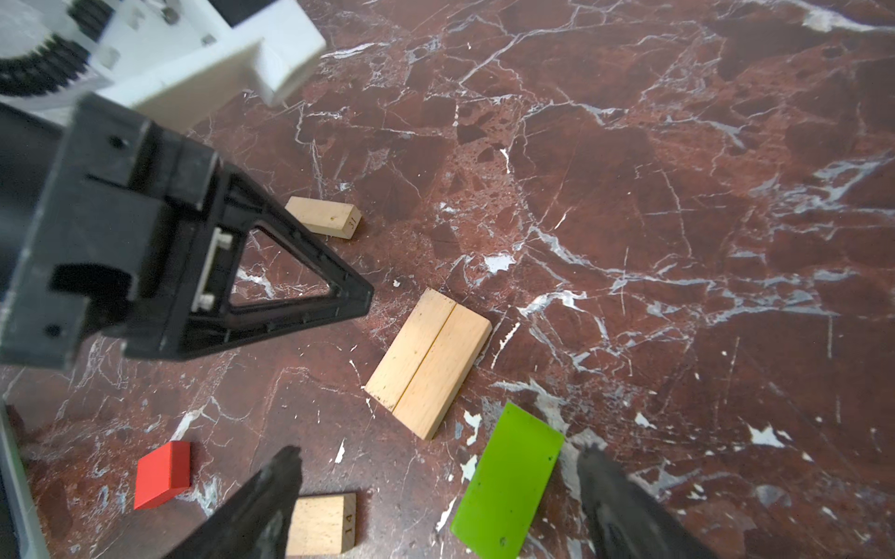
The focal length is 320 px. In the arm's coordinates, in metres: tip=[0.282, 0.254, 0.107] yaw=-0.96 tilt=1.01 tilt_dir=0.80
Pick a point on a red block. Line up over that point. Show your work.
Red block: at (163, 468)
Where the gripper would land: (474, 464)
Error right in the image: about -0.218 m
Error up in the image: about 0.001 m
Image right, in the arm's axes = (cos(yaw), sin(yaw)) = (cos(-0.96), sin(-0.96)) = (0.574, -0.819)
Image up, in the arm's axes = (-sin(yaw), cos(yaw)) = (0.819, 0.574)
Move = error right * image right + error up * image up = -0.218 * (0.574, -0.819) + 0.001 * (0.819, 0.574) = (-0.124, 0.179) m
Goal = tip + move = (0.282, 0.254) + (-0.124, 0.179) = (0.158, 0.433) m
Distance to move = sqrt((-0.124)^2 + 0.179^2) = 0.218 m
Lined up before the move (within 0.02 m)? 0.218 >= 0.02, so no
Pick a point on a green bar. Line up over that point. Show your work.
Green bar: at (499, 505)
Where the gripper would land: (474, 464)
Error right in the image: about 0.010 m
Error up in the image: about -0.015 m
Image right, in the arm's axes = (cos(yaw), sin(yaw)) = (cos(-0.96), sin(-0.96)) = (0.574, -0.819)
Image up, in the arm's axes = (-sin(yaw), cos(yaw)) = (0.819, 0.574)
Move = error right * image right + error up * image up = 0.010 * (0.574, -0.819) + (-0.015) * (0.819, 0.574) = (-0.007, -0.017) m
Goal = tip + move = (0.282, 0.254) + (-0.007, -0.017) = (0.275, 0.237) m
Distance to move = sqrt((-0.007)^2 + (-0.017)^2) = 0.018 m
Lined up before the move (within 0.02 m)? 0.018 < 0.02, so yes
